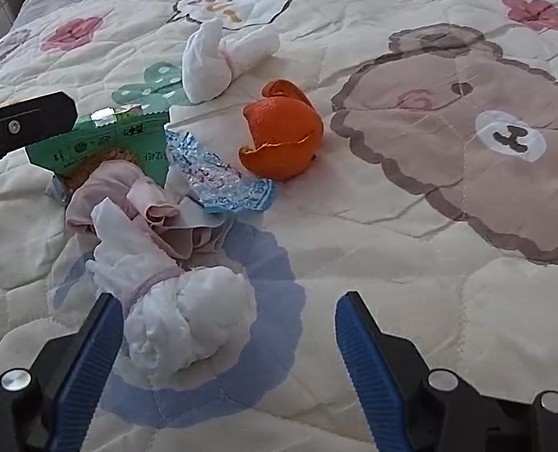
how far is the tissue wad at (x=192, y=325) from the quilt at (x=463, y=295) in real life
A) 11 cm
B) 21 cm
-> A
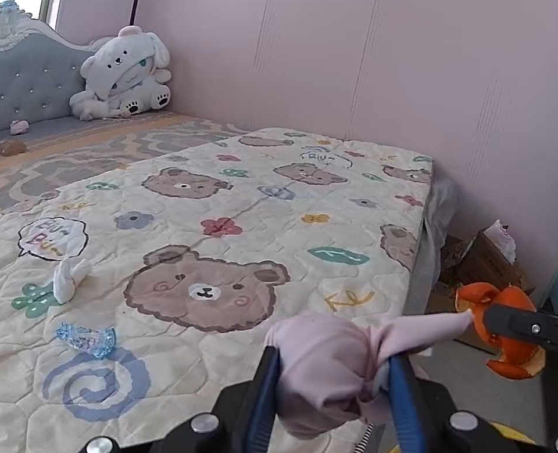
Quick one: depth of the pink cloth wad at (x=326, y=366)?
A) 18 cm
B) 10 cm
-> B
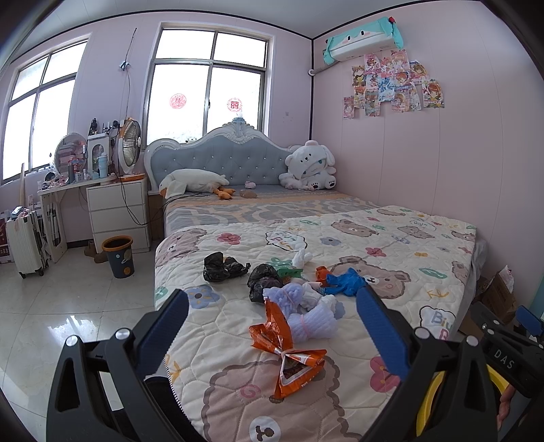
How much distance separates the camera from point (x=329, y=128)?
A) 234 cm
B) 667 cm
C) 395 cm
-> A
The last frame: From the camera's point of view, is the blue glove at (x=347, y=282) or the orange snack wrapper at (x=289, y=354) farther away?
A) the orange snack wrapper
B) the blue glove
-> B
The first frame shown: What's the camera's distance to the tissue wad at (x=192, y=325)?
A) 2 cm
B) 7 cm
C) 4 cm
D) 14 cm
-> D
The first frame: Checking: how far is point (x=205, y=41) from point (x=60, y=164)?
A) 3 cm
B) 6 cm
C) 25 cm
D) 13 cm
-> D
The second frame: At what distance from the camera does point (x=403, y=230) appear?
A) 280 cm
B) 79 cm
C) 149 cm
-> B
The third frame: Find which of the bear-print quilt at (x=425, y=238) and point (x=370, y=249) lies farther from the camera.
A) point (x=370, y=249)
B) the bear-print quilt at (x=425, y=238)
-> B
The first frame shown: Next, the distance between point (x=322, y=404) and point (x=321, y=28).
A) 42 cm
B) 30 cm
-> B
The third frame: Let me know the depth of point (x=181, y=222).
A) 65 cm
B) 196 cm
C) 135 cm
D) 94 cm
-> D
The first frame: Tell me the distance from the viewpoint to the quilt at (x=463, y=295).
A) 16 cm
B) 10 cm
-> A
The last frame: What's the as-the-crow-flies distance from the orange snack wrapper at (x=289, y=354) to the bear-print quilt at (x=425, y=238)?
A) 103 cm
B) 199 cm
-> A
